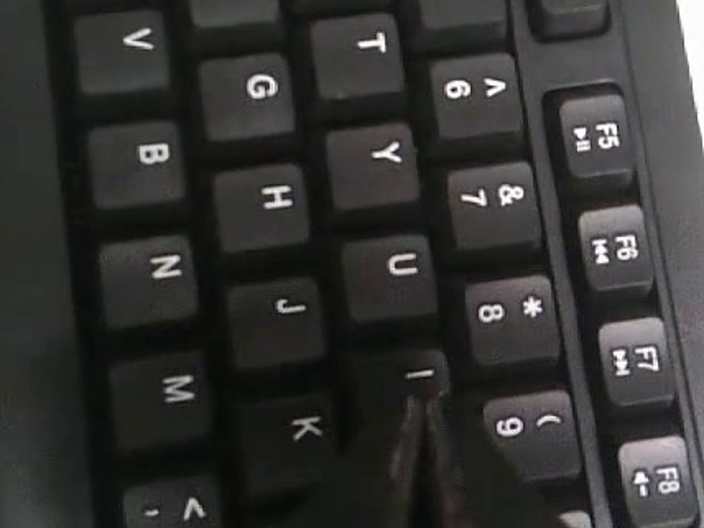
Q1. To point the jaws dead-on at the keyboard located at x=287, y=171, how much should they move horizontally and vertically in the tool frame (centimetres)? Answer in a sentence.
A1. To point right at the keyboard located at x=287, y=171, I need to shift 2 cm left and 4 cm up.

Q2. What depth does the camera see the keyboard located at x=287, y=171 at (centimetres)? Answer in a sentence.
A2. The keyboard located at x=287, y=171 appears at a camera distance of 13 cm.

